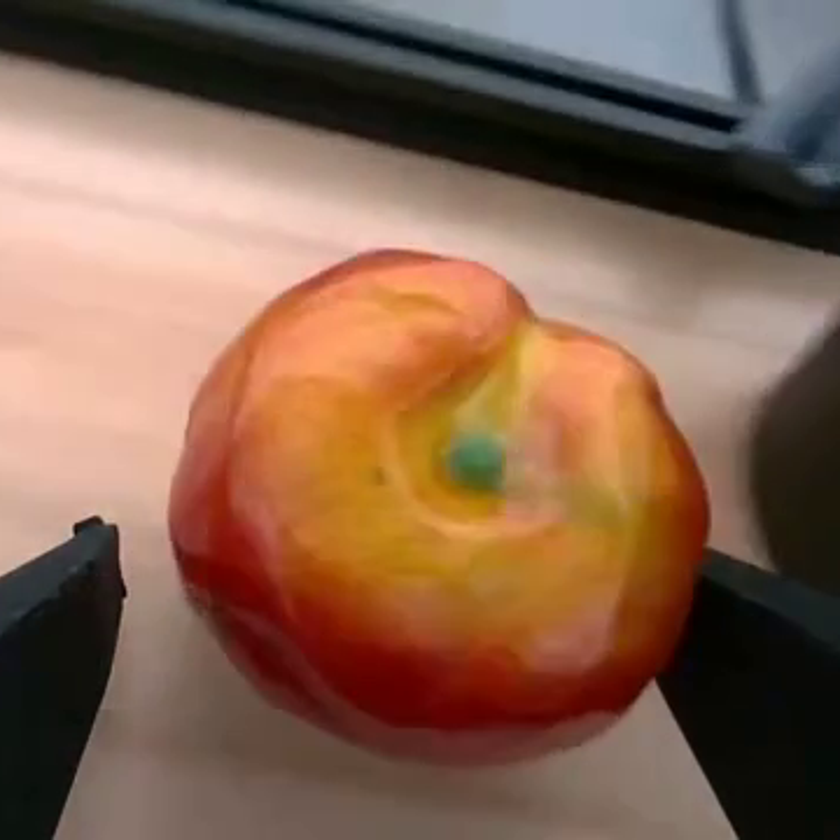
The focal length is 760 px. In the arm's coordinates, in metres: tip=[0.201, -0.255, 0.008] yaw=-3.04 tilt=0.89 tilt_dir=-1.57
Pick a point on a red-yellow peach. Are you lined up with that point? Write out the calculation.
Red-yellow peach: pixel (442, 500)
Spot straight below the gripper: (390, 554)
Error right in the image ≈ -0.004 m
Error up in the image ≈ -0.010 m (measured parallel to the ground, though from here the point appears above the landing spot)
Image right, in the arm's axes = (cos(yaw), sin(yaw)) = (cos(-3.04), sin(-3.04)) = (-0.995, -0.101)
Image up, in the arm's axes = (-sin(yaw), cos(yaw)) = (0.101, -0.995)
Move = error right × image right + error up × image up = -0.004 × (-0.995, -0.101) + (-0.010) × (0.101, -0.995) = (0.003, 0.010) m
New position = tip + move = (0.201, -0.255) + (0.003, 0.010) = (0.204, -0.245) m
Distance to move = √(0.003² + 0.010²) = 0.010 m
Lined up (within 0.02 m)? 0.010 < 0.02, so yes
